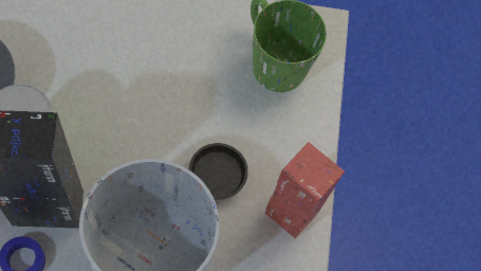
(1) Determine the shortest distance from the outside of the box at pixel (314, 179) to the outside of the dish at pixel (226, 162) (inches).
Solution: 1.5 inches
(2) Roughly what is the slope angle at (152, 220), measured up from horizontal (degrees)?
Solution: 0°
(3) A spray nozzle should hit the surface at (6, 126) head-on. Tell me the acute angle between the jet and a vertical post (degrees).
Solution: 0°
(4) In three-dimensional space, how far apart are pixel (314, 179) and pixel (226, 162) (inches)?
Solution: 6.9 inches
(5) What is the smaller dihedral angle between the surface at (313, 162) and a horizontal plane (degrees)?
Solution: 0°
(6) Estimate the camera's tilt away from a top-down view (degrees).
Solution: 24°
